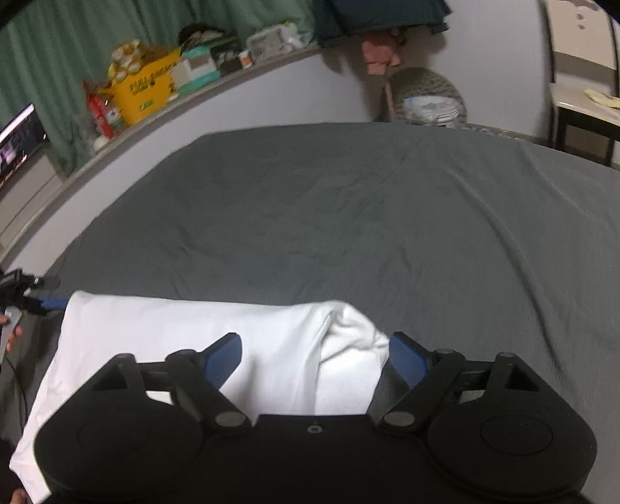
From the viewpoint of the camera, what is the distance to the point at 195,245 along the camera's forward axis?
39.0cm

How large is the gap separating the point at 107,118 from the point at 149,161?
0.502 metres

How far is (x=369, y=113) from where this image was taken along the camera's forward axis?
1.658m

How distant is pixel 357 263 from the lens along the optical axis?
0.275 metres

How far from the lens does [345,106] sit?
4.828ft

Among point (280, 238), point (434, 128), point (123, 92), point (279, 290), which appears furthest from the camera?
point (123, 92)

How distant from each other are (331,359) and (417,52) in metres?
1.737

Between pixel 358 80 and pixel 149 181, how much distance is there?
54.66 inches

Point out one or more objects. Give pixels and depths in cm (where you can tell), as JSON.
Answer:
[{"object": "white garment", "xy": [274, 349]}, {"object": "dark grey sheet", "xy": [349, 217], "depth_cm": 32.4}]

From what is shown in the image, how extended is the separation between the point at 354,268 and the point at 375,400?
5.06 inches

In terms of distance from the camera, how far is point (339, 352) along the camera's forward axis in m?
0.179

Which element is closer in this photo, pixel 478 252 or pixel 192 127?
pixel 478 252

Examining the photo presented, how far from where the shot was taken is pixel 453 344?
194mm

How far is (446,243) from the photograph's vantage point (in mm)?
257

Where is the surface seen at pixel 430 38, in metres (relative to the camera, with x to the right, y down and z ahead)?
(0.620, -1.263, 1.090)

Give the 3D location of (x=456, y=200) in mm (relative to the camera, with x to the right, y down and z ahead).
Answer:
(158, -80, 291)

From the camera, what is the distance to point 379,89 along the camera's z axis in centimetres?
149.4
